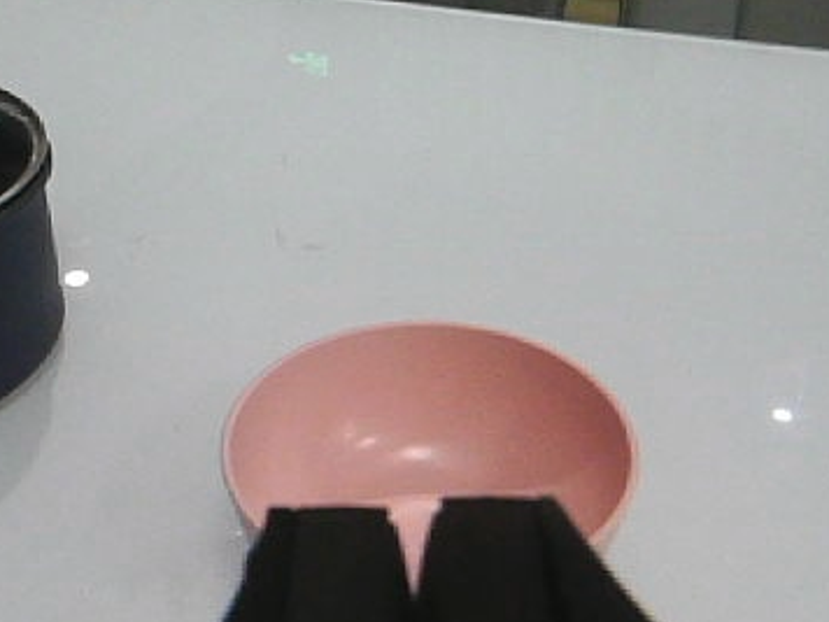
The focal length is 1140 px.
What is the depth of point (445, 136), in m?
0.710
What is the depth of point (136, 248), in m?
0.589
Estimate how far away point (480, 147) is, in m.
0.697
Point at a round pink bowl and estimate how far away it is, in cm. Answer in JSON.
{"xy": [401, 418], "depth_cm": 42.3}
